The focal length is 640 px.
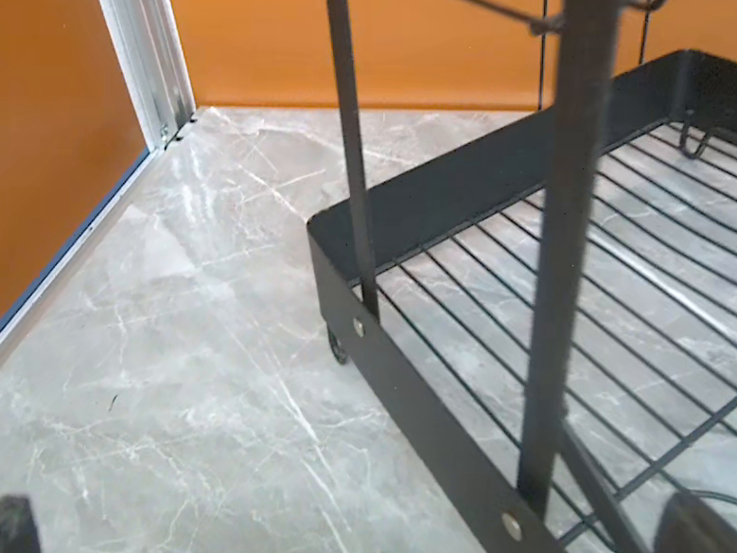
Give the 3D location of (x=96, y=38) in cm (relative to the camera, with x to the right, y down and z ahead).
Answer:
(-22.6, -18.4, 49.5)

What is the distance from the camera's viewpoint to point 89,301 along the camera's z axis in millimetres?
389

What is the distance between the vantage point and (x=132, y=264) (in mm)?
407

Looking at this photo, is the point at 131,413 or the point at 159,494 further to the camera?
the point at 131,413

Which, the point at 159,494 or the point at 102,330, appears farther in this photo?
the point at 102,330

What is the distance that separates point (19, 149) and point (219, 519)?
0.298m

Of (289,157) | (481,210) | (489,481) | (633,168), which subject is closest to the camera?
(489,481)

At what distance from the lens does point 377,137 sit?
0.484 meters

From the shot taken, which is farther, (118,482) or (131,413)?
(131,413)

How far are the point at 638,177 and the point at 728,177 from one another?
0.054m

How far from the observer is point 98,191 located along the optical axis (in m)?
0.525

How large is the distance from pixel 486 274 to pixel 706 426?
0.132 m

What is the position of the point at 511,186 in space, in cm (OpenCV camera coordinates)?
(8.1, -5.1, 36.5)

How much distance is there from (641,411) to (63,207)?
0.419 metres

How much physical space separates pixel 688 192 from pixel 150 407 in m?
0.330

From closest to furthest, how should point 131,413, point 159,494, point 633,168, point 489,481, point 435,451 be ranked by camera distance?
point 489,481
point 435,451
point 159,494
point 131,413
point 633,168

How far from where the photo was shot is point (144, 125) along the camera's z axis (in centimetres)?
57.0

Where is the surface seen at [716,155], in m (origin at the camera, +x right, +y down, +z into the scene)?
(0.226, -0.076, 0.414)

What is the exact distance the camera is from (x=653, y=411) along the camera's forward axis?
0.938 ft

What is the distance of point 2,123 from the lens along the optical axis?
1.366 ft

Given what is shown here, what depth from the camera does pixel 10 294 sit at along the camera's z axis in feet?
1.456

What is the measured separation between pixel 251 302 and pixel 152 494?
0.110 metres

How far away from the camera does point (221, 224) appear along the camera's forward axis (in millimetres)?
427
